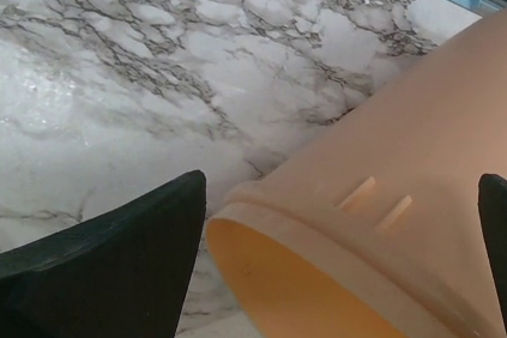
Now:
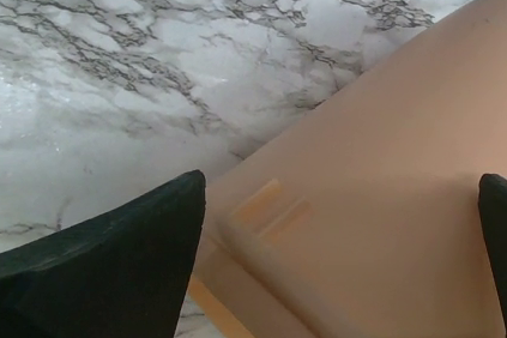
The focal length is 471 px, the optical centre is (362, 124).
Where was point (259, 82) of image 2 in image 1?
[275, 95]
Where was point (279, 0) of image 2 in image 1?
[299, 22]
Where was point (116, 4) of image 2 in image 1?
[151, 14]
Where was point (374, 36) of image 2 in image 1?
[384, 61]
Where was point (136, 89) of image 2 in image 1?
[162, 93]
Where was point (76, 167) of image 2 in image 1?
[101, 161]
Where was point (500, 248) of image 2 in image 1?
on the gripper
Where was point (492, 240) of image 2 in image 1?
on the gripper
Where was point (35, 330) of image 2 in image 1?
on the gripper
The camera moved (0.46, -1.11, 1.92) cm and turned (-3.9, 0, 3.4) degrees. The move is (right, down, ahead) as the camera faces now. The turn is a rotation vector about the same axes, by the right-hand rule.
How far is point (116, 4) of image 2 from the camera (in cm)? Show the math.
Same point in image 1: (151, 14)
Lens distortion: small
Without the rotation = (151, 14) rotated by (3.9, 0, -3.4) degrees = (140, -7)
Parallax in x = 140 - 116 = 24 px
Pixels from centre = 140 - 362 = -222 px
Depth = (focal length * move right - pixels from centre * move ahead) / parallax = (471 * 0.46 - (-222) * 1.92) / 24 = (216.66 - (-426.24)) / 24 = 642.9 / 24 = 26.8 cm
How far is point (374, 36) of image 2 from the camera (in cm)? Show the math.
Same point in image 1: (384, 61)
Lens distortion: small
Without the rotation = (384, 61) rotated by (3.9, 0, -3.4) degrees = (379, 27)
Parallax in y = 27 - 36 = -9 px, too small to triangulate
Depth: about 35.9 cm
